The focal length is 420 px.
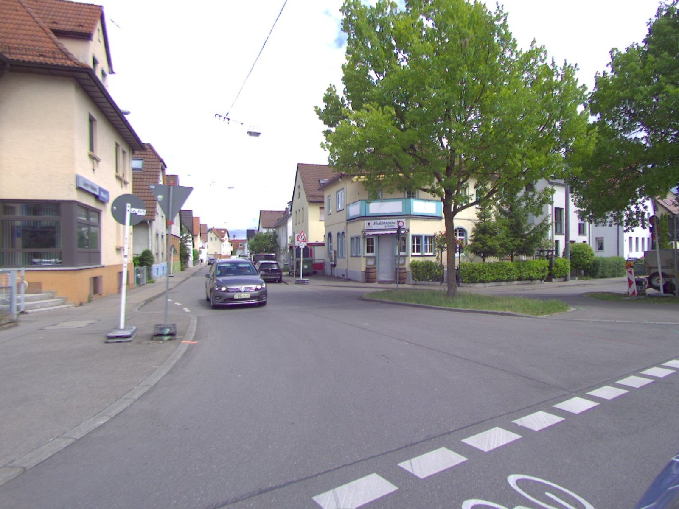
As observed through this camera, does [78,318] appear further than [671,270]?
No

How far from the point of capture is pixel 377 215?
85.7 ft

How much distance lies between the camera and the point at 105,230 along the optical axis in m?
17.9

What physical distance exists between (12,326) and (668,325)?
14291 mm

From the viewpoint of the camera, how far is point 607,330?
832cm

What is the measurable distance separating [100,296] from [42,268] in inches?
123

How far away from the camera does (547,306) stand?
11.9 m

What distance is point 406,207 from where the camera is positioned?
25.3 meters

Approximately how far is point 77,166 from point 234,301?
7103 millimetres

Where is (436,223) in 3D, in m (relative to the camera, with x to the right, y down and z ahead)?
(6.18, -1.89, 26.62)

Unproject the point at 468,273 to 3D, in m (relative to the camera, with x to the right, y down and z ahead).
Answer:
(7.52, 1.06, 24.31)

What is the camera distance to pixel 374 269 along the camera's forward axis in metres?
25.7

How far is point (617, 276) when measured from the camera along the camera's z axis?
34982 mm

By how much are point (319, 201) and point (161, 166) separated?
14.5 metres

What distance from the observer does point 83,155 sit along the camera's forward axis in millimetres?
15021

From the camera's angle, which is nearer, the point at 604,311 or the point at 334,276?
the point at 604,311

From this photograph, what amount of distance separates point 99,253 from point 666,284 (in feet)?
78.3

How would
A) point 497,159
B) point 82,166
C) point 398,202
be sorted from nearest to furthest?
point 497,159, point 82,166, point 398,202

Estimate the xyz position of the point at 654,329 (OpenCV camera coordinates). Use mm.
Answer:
(6246, 1428, 8237)

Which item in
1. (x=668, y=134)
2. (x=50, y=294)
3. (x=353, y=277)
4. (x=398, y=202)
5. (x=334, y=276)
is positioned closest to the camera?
(x=50, y=294)

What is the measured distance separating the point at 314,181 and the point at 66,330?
117ft

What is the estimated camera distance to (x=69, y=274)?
553 inches

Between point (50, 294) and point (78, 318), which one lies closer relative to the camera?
point (78, 318)
